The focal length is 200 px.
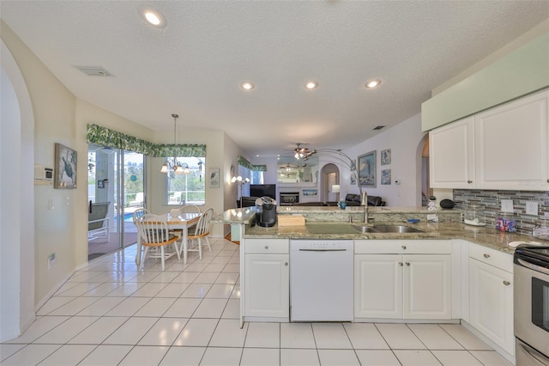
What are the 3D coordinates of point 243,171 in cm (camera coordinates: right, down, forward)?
(-123, -45, 782)

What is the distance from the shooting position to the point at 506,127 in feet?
5.54

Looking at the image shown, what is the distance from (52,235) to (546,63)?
5.12 metres

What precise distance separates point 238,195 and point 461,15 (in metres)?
6.85

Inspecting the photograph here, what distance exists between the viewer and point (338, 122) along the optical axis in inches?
169

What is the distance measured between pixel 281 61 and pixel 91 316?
10.9ft

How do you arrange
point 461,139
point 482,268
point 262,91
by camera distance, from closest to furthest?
point 482,268
point 461,139
point 262,91

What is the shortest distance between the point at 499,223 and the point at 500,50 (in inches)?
68.0

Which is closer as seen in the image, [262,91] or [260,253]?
[260,253]

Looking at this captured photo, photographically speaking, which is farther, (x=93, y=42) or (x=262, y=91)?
(x=262, y=91)

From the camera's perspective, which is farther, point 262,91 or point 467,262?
point 262,91

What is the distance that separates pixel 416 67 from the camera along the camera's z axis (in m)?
2.27

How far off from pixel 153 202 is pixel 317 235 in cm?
476

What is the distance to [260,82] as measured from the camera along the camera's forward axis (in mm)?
2611

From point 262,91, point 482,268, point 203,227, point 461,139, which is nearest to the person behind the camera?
point 482,268

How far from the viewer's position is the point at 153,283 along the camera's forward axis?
9.02ft

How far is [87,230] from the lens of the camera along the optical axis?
3355 mm

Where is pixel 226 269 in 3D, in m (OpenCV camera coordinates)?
(-0.77, 1.39, 3.21)

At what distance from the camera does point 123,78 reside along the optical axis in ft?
8.28

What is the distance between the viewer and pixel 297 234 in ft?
6.21

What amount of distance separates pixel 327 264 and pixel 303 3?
215 cm

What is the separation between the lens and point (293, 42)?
6.14 ft

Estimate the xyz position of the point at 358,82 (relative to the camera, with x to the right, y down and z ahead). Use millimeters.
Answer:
(1097, -1310, 2615)
